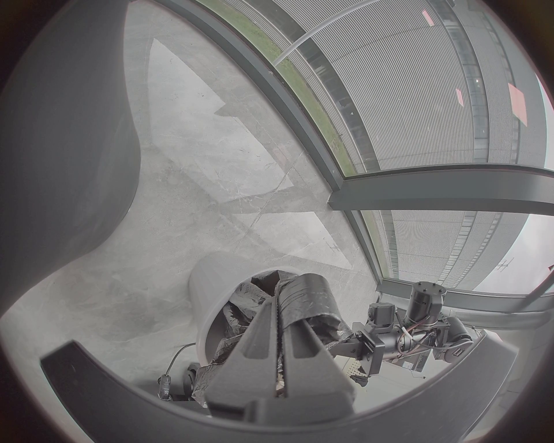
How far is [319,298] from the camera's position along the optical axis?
0.070 m

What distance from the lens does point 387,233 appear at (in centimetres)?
86.6

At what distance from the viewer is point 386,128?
406 mm

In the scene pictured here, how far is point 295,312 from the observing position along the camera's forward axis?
67mm

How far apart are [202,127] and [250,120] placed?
16.3 centimetres

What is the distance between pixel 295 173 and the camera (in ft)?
1.854

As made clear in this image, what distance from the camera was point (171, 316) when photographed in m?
0.303

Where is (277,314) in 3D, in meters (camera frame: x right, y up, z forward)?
(0.001, -0.052, 0.077)

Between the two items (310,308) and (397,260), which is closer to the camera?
(310,308)

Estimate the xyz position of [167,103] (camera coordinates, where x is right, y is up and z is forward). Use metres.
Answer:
(-0.280, 0.308, 0.262)

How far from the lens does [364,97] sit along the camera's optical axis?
0.360m

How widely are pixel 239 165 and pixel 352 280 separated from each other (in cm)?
104.3

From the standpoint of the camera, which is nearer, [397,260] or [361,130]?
[361,130]

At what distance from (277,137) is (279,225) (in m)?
0.323

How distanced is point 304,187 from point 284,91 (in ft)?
1.285

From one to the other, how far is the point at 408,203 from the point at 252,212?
0.572 metres

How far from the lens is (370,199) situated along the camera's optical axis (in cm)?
55.2

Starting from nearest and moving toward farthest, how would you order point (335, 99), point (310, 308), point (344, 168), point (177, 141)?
point (310, 308) → point (177, 141) → point (335, 99) → point (344, 168)

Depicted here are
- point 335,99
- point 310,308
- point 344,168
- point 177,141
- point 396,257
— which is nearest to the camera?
point 310,308

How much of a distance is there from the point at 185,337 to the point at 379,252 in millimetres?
1388

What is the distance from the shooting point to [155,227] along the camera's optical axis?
0.285 metres

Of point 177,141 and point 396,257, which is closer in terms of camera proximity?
point 177,141

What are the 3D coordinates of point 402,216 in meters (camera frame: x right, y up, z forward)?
(0.705, 0.034, 0.683)
